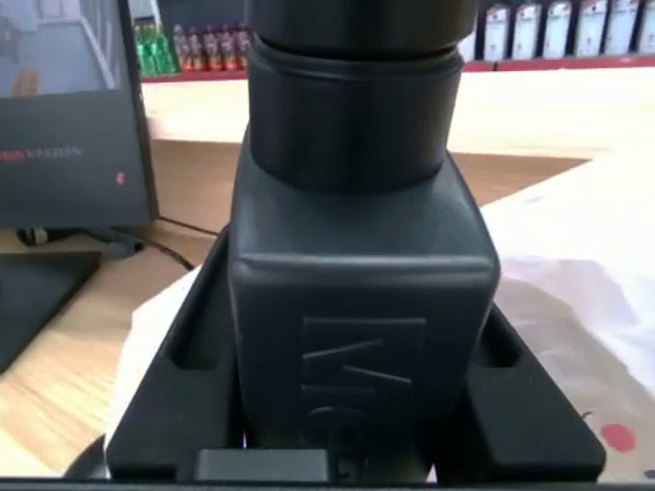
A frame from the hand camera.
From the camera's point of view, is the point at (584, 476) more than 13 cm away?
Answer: Nope
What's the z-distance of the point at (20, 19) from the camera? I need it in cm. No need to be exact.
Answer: 31 cm
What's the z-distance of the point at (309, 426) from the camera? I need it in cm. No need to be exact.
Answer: 8 cm
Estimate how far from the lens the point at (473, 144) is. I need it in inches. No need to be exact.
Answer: 10 in
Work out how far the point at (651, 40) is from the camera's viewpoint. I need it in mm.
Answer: 1330 mm
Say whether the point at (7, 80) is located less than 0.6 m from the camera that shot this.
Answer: Yep
